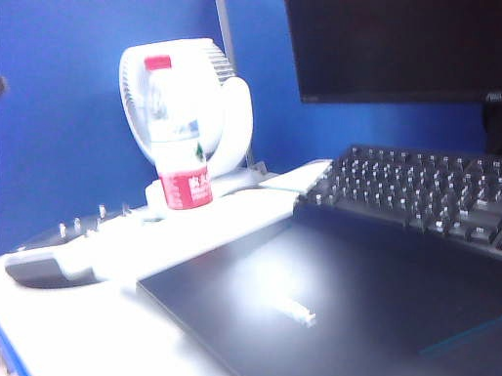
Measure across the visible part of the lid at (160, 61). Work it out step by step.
Actual span: about 3.1 cm
Opposite edges: (144, 64), (170, 60)
Span in the image = sqrt((170 - 144)^2 + (64 - 60)^2) = 26 px
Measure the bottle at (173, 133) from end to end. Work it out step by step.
Actual span: about 18.6 cm
Opposite edges: (158, 55), (188, 207)
Span in the image = sqrt((188 - 158)^2 + (207 - 55)^2) = 155 px
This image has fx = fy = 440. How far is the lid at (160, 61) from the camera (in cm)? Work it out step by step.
Distance = focal length * actual span / span in the image = 440 * 3.1 / 26 = 52.5 cm
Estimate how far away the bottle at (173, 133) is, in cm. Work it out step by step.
Distance = focal length * actual span / span in the image = 440 * 18.6 / 155 = 52.8 cm
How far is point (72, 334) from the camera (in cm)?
45.3
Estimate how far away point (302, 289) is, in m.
0.378
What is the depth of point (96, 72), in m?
0.817
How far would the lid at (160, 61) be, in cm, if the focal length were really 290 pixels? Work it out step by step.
Distance = focal length * actual span / span in the image = 290 * 3.1 / 26 = 34.6 cm
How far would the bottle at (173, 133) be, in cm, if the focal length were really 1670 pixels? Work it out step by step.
Distance = focal length * actual span / span in the image = 1670 * 18.6 / 155 = 200.4 cm
